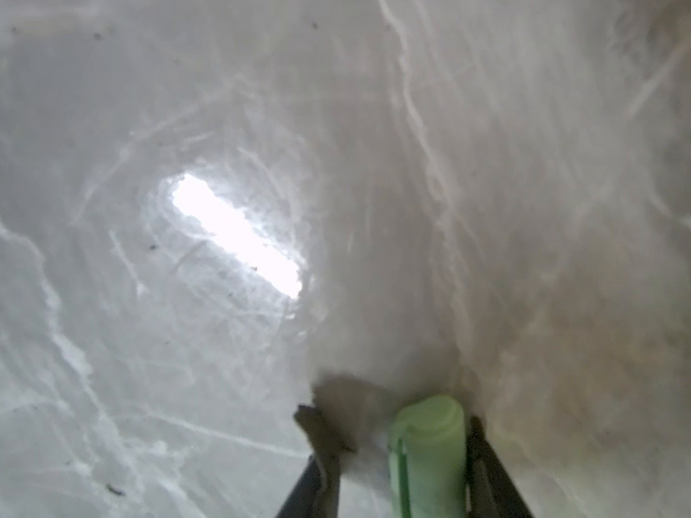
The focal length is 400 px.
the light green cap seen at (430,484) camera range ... 3.5in
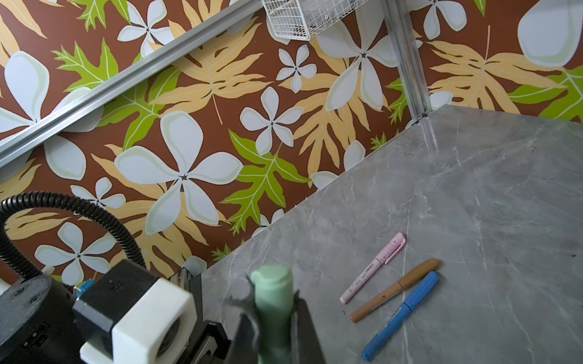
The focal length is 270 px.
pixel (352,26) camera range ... 24.3in
